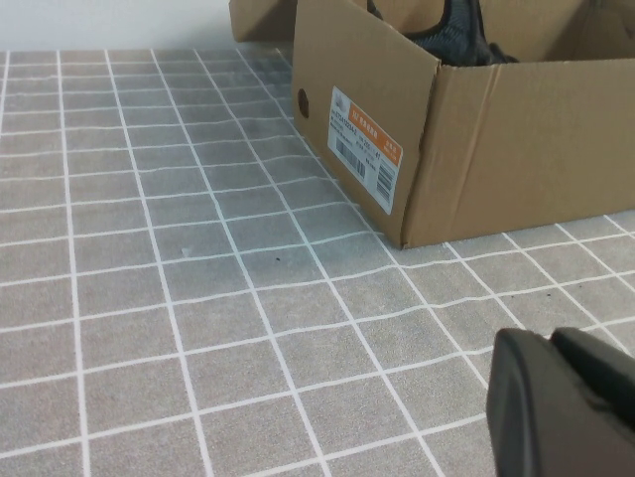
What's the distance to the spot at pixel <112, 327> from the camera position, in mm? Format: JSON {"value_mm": 308}
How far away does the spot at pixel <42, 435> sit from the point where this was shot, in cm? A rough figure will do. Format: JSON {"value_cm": 26}
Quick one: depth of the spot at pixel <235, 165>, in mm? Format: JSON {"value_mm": 443}
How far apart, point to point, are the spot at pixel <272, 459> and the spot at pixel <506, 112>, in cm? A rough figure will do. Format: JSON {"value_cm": 24}
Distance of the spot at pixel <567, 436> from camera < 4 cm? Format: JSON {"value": false}
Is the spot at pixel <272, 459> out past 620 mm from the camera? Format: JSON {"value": false}
